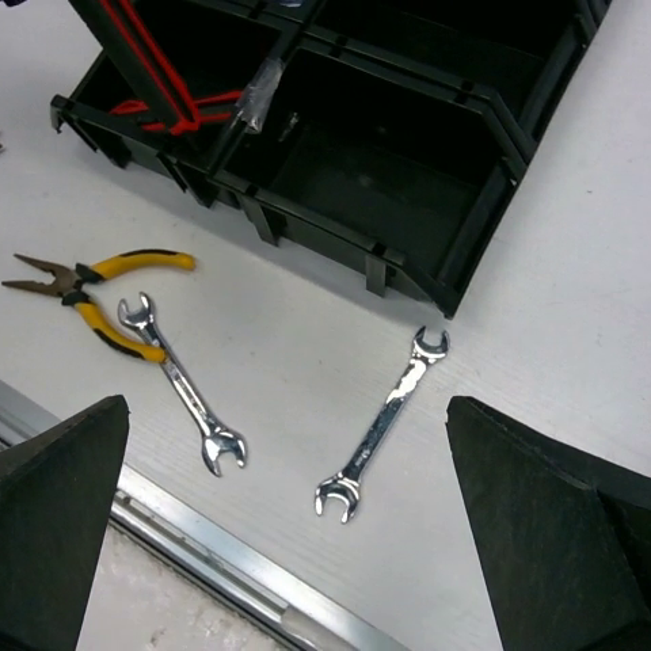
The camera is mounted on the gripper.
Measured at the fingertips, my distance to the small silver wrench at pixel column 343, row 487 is 22.3 centimetres.
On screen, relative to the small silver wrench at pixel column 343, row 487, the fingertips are higher.
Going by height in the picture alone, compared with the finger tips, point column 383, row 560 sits lower.
